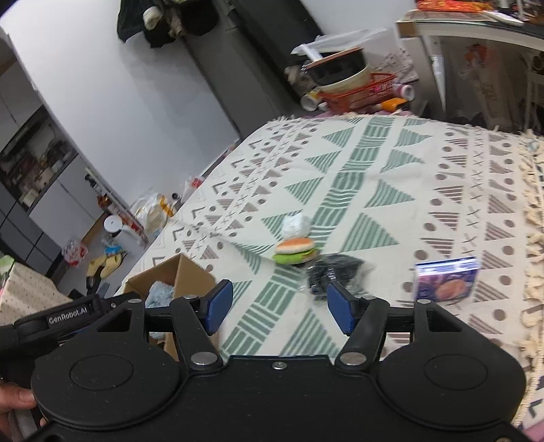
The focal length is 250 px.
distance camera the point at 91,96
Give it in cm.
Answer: 97.2 centimetres
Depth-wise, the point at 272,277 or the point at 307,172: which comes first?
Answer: The point at 272,277
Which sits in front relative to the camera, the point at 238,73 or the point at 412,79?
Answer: The point at 412,79
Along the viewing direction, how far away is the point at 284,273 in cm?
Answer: 36.1 centimetres
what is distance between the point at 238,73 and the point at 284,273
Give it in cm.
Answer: 135.8 centimetres
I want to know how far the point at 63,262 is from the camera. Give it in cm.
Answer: 211.7 centimetres
